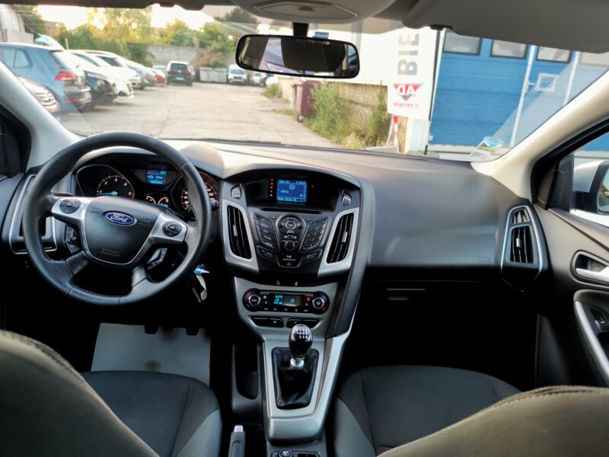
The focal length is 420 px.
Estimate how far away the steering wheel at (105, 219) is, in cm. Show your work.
Endpoints: (22, 219), (212, 219)
Physical size ~ 41.1 cm
Size in pixels = 212 - 22 = 190 px
Distance from the camera = focal length * physical size / size in pixels = 420 * 41.1 / 190 = 90.9 cm
